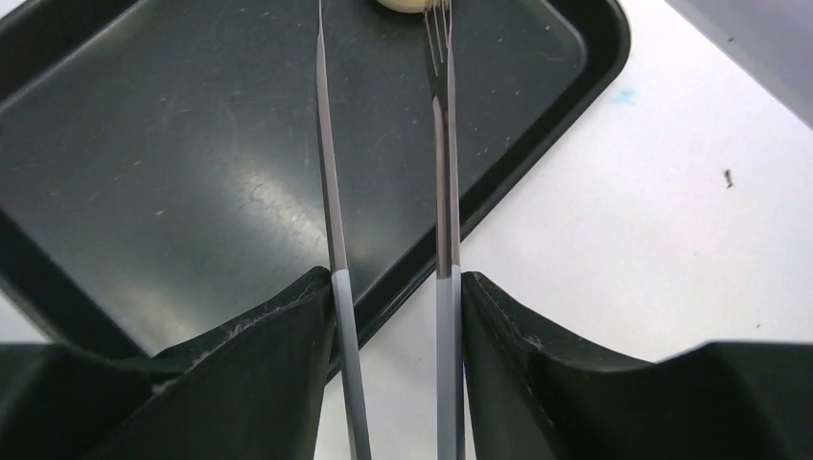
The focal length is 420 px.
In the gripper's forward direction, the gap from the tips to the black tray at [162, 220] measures 0.06 m.
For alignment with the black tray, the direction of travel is left.
